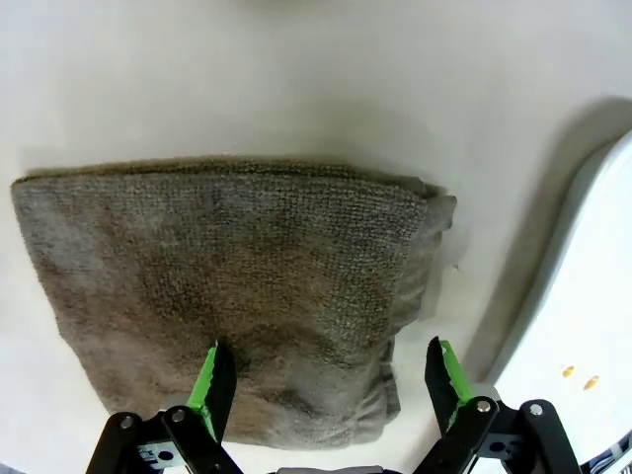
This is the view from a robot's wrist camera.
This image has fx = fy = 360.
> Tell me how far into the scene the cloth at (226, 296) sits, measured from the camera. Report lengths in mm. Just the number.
127
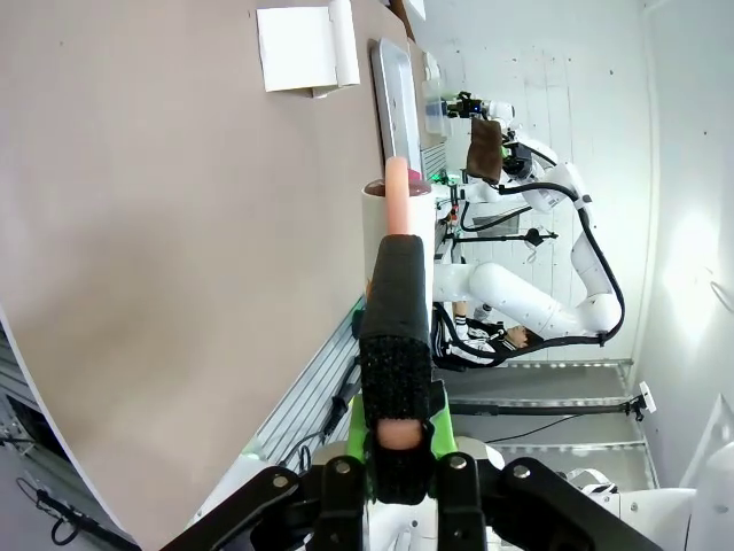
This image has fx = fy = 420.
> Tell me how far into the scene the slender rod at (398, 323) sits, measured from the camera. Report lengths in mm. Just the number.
119
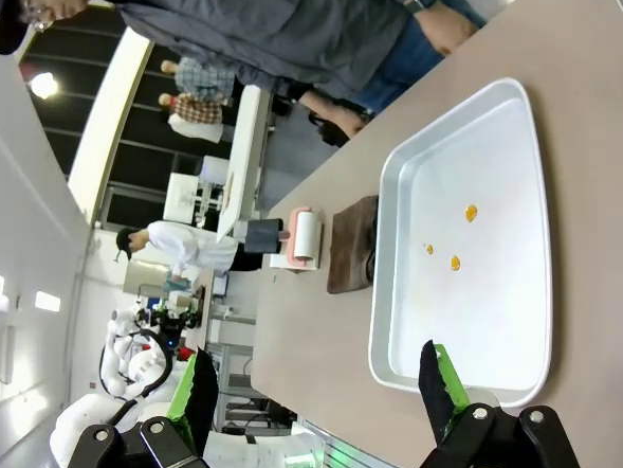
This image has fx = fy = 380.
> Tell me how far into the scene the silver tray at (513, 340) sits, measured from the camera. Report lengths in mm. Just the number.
346
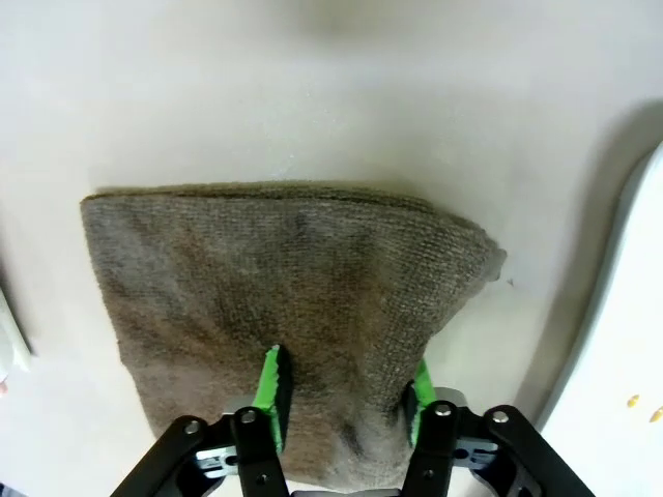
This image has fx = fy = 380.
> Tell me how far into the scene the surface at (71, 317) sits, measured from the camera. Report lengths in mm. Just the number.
155
